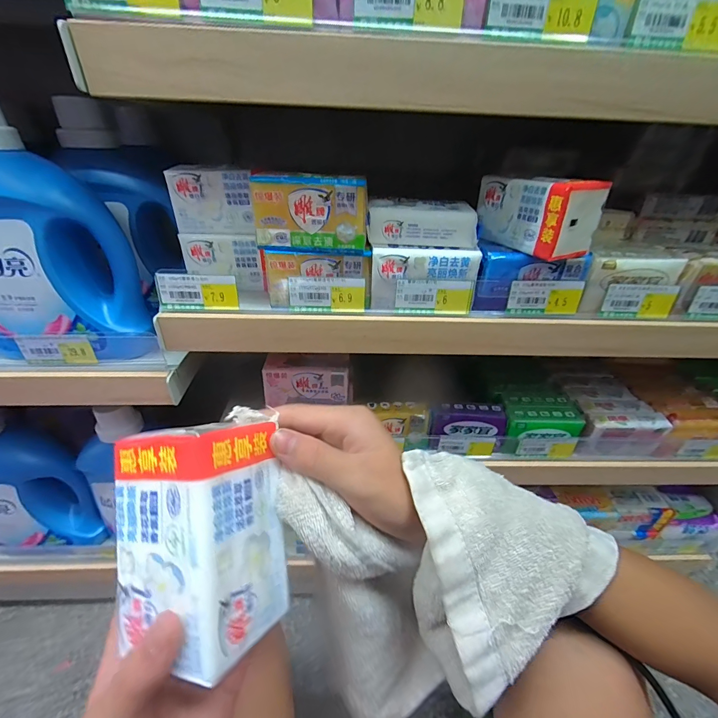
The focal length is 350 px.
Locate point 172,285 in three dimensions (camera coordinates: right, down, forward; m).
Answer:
(-0.191, -0.075, 0.360)

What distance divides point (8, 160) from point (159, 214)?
0.145m

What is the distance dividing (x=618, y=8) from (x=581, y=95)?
0.229 feet

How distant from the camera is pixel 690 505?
2.197ft

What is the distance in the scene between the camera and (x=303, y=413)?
230 millimetres

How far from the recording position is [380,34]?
0.849 ft

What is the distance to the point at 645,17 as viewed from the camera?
258 mm

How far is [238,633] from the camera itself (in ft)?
0.549

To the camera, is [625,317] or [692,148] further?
[692,148]

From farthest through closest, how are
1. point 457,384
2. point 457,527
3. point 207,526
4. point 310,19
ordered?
point 457,384 → point 310,19 → point 457,527 → point 207,526

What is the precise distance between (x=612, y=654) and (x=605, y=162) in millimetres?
575

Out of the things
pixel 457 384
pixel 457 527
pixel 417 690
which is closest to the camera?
pixel 457 527

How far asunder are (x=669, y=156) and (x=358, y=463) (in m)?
0.573

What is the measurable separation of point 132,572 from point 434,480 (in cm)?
16.8

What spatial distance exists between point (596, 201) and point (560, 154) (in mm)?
271

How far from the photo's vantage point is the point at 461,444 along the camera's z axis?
494 millimetres

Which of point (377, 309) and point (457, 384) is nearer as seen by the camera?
point (377, 309)

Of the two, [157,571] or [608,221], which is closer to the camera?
[157,571]

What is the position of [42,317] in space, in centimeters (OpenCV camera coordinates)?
(-34.9, -4.6, 38.8)

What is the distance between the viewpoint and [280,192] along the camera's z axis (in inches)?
12.65

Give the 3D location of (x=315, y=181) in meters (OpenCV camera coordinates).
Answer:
(-0.040, -0.161, 0.318)

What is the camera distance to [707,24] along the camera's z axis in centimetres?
25.9

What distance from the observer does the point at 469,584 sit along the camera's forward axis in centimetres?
19.7
